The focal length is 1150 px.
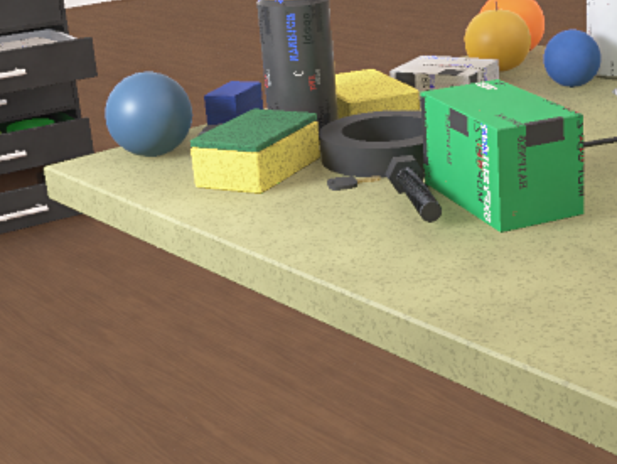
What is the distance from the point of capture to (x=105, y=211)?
0.941 meters

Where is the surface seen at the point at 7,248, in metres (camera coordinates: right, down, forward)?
(-0.650, 0.034, 2.609)

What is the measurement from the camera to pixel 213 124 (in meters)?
1.057

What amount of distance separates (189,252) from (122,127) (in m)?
0.175

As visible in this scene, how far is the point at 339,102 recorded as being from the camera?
40.82 inches

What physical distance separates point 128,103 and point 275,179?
15.2 centimetres

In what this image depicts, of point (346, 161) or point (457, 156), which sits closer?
point (457, 156)

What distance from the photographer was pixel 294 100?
0.979 metres

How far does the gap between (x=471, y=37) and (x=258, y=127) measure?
35.1 cm

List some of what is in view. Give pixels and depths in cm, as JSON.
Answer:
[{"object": "block", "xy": [233, 102], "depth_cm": 104.0}, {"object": "jar", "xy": [297, 44], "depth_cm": 96.1}, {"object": "box", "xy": [504, 154], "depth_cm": 75.4}, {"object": "bolt", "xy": [412, 184], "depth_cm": 82.4}]

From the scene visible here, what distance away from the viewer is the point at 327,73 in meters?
0.982

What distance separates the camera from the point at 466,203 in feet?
2.679

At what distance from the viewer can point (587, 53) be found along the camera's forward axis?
108.6cm

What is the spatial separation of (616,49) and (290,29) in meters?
0.360

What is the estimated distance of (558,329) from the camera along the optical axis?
0.631m

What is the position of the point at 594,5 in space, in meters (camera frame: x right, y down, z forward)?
(0.285, -0.226, 1.122)
